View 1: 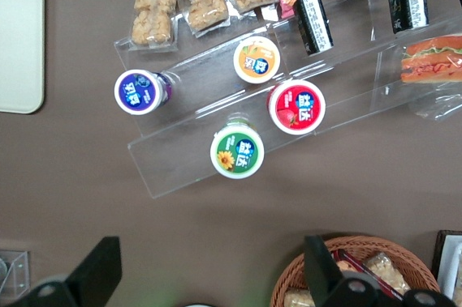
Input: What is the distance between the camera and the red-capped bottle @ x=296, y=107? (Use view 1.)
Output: ~0.31 meters.
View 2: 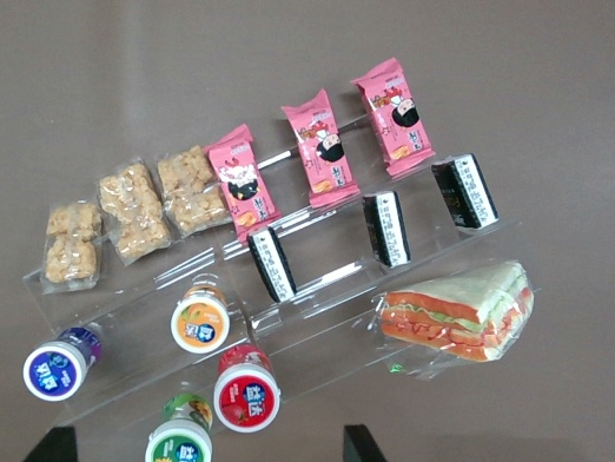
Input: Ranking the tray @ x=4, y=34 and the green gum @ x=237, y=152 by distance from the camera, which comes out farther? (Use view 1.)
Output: The tray.
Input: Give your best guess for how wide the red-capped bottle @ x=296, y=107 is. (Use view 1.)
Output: ~0.06 meters.
